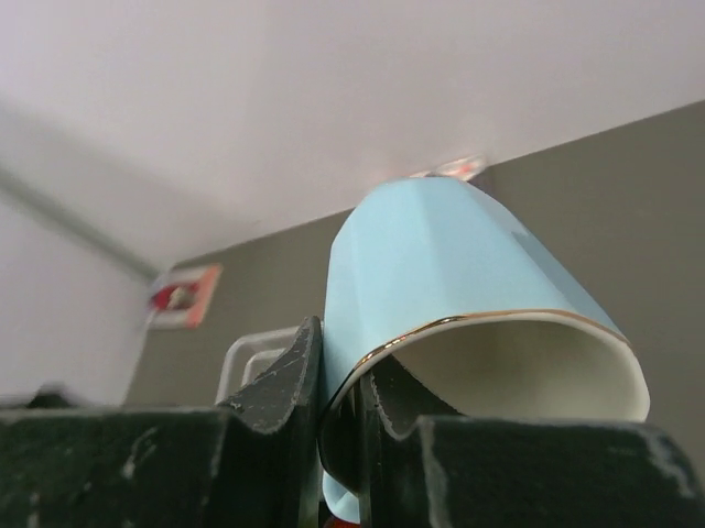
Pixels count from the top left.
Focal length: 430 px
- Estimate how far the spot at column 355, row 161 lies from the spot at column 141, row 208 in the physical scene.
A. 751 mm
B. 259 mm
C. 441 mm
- C. 441 mm
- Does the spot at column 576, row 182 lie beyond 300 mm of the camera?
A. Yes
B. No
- A. Yes
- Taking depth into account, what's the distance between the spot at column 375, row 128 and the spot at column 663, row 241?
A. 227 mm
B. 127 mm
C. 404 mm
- C. 404 mm
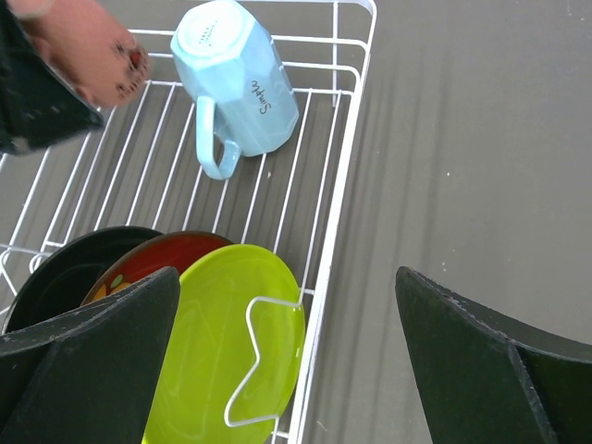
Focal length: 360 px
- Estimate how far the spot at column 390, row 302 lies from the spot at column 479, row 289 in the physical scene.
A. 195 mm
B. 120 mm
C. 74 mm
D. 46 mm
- C. 74 mm
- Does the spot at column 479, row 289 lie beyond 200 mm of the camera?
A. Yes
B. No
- A. Yes
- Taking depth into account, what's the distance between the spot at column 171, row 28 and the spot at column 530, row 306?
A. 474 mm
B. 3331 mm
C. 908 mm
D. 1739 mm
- A. 474 mm
